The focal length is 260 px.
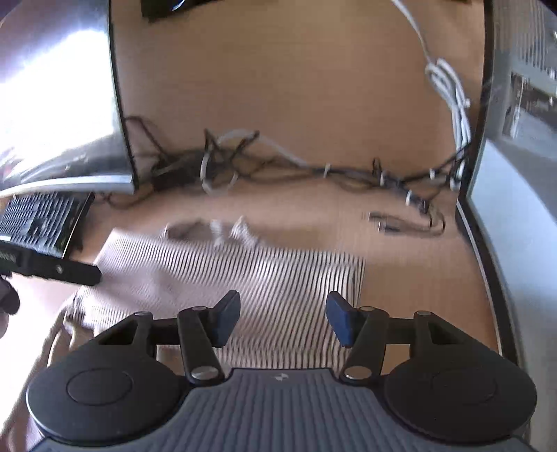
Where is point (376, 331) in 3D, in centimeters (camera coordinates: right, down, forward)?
(3.0, 3.2, 8.1)

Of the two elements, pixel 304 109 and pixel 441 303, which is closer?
pixel 441 303

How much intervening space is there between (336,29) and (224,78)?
0.584 feet

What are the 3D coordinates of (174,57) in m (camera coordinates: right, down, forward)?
(-0.180, -0.289, 0.313)

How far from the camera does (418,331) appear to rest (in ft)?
0.251

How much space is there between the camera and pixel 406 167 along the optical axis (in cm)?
35.8

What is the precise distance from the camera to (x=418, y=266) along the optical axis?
0.825 ft

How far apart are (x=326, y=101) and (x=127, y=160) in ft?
0.877

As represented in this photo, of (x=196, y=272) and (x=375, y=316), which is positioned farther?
(x=196, y=272)

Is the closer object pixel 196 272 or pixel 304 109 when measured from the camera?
pixel 196 272

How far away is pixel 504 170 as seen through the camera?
0.623 feet

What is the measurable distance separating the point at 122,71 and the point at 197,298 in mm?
445

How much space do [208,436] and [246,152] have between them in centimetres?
37.5

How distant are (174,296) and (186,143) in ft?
0.997

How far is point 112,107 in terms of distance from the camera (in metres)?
0.192

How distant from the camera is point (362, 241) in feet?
0.940

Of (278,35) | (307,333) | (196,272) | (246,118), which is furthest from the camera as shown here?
(246,118)

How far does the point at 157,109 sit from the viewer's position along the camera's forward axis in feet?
1.239

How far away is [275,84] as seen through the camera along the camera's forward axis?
0.324 m

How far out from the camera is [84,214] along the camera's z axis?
0.350 m

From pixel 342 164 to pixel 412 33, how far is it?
0.758ft

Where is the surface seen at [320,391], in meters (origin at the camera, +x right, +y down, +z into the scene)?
(0.007, 0.034, 0.049)

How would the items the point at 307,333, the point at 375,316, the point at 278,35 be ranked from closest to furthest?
the point at 375,316 < the point at 307,333 < the point at 278,35
